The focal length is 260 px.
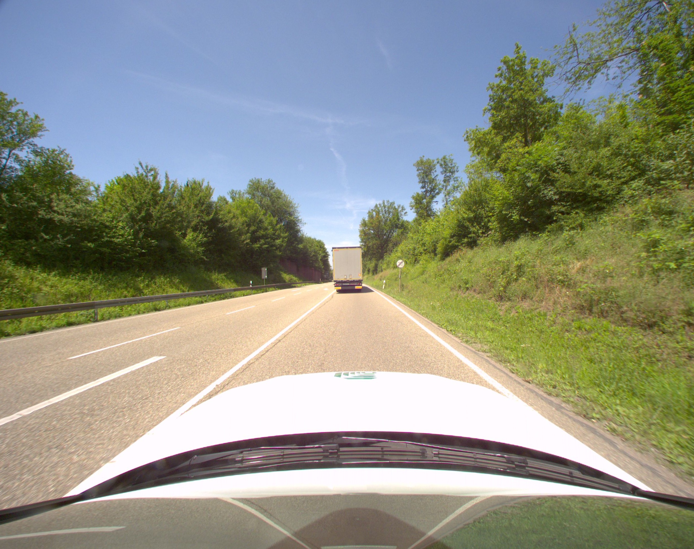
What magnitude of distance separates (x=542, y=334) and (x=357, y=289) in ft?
61.1

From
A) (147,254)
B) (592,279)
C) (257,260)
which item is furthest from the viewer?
(257,260)

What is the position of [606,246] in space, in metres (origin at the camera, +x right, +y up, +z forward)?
(6.76, 0.69, 6.89)

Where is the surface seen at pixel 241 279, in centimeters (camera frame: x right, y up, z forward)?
(-1283, -77, 3029)

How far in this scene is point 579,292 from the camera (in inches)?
231

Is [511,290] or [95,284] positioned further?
[95,284]

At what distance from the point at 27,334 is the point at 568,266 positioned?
1659 centimetres

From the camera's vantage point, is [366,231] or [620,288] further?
[366,231]

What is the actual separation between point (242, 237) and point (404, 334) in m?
28.3

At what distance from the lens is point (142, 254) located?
18250 mm

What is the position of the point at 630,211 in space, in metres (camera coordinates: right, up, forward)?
(7.51, 1.63, 7.01)

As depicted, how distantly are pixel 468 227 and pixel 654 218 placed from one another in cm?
939

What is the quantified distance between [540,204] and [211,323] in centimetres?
1290

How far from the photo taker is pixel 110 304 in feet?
37.3

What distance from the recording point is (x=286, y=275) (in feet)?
159

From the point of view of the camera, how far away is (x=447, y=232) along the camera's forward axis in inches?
717

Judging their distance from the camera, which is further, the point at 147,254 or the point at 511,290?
the point at 147,254

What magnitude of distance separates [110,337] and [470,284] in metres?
12.5

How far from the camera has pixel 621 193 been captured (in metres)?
7.15

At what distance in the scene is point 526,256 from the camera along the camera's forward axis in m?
8.87

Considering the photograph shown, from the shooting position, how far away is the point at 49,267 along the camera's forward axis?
12.6 m

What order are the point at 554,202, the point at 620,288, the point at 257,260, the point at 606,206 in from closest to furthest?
the point at 620,288 → the point at 606,206 → the point at 554,202 → the point at 257,260

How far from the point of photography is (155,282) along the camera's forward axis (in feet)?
55.0
